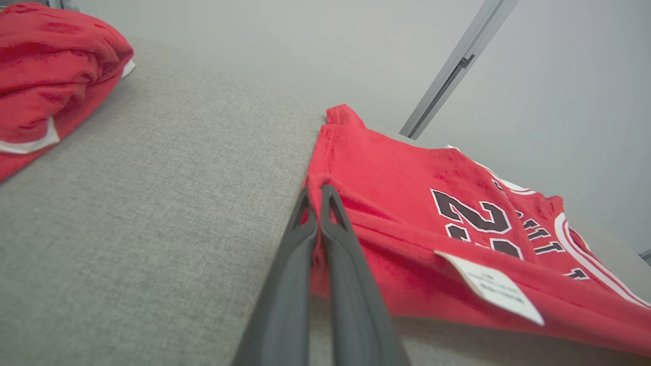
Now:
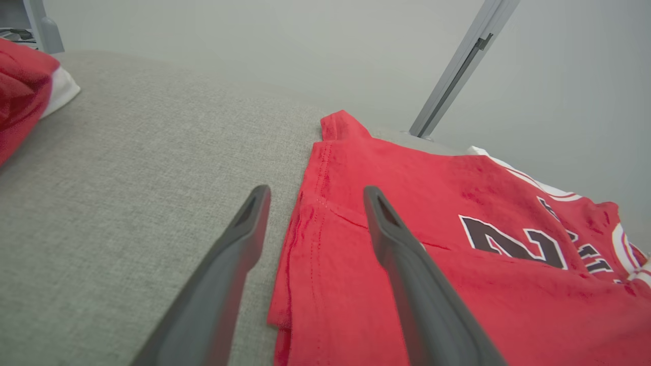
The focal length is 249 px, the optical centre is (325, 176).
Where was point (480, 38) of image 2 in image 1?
[463, 58]
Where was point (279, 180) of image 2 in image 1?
[296, 147]
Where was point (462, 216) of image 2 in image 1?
[432, 190]
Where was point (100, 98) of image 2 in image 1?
[152, 74]
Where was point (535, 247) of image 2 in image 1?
[487, 213]
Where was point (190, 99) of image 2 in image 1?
[222, 83]
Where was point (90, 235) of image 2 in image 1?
[166, 164]
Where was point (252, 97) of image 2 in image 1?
[269, 87]
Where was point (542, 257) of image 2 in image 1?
[491, 220]
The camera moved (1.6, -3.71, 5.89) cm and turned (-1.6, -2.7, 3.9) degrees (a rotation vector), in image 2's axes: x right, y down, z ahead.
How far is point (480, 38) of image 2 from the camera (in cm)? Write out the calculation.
Match in image 1: (463, 58)
Lens distortion: small
With the camera's turn undone = (463, 58) rotated by (1.6, 2.7, -3.9) degrees = (472, 36)
Shift in x = 472 - 480 = -8 px, too small to triangulate
Depth by eye: about 51.5 cm
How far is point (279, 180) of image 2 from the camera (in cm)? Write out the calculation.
Match in image 1: (296, 147)
Lens distortion: small
With the camera's turn undone = (296, 147) rotated by (1.6, 2.7, -3.9) degrees = (306, 142)
Shift in y = 142 - 180 = -38 px
Pixels from centre = 142 - 176 = -34 px
Depth = (focal length * move down - pixels from centre * move ahead) / shift = (249 * (-3.71) - (-34) * 5.89) / (-38) = (-923.79 - (-200.26)) / (-38) = -723.53 / (-38) = 19.0 cm
